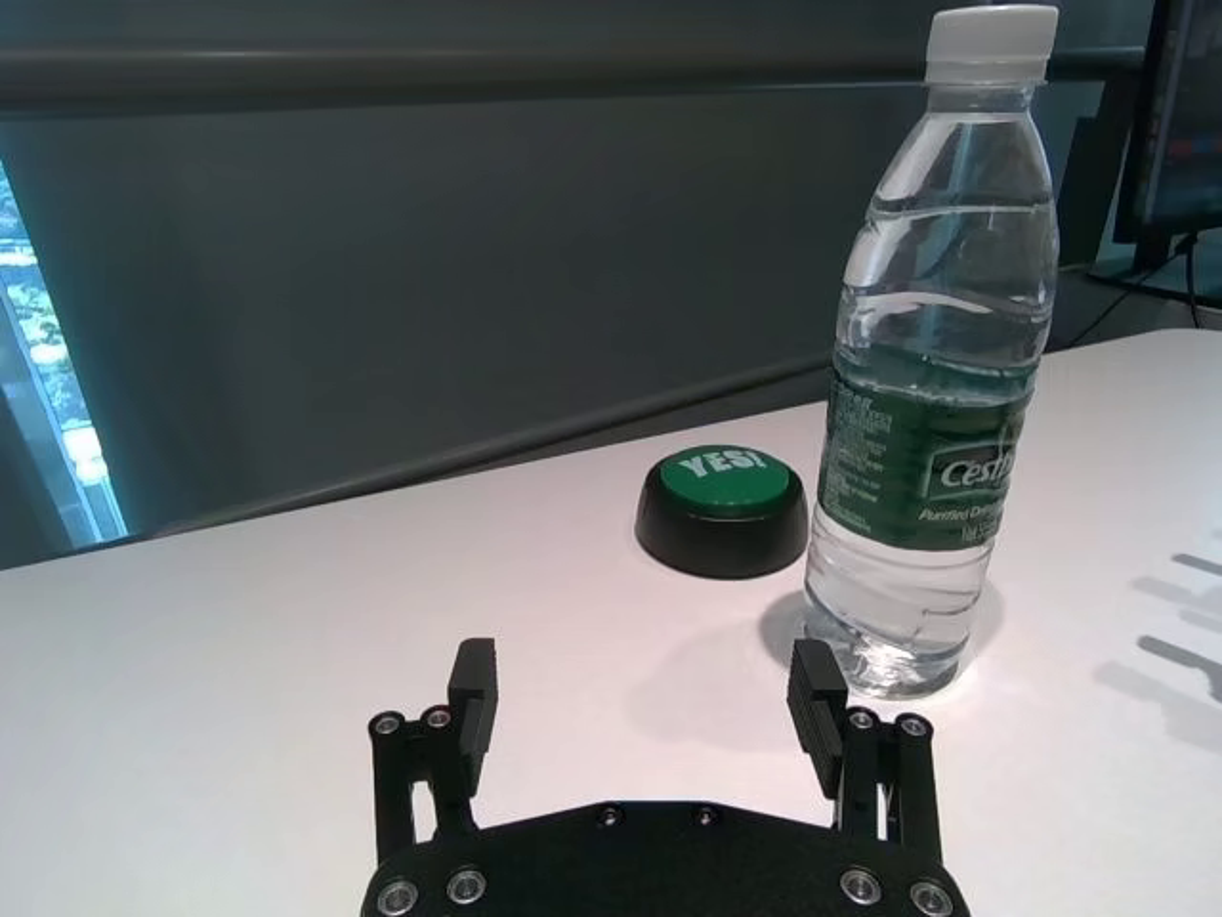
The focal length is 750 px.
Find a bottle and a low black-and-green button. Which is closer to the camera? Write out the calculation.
Bottle: at (948, 287), depth ≈ 20.6 cm
Low black-and-green button: at (722, 507), depth ≈ 33.6 cm
Depths: 20.6 < 33.6
Closer: bottle
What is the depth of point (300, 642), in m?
0.316
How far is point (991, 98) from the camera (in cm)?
19.6
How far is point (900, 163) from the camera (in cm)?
21.2
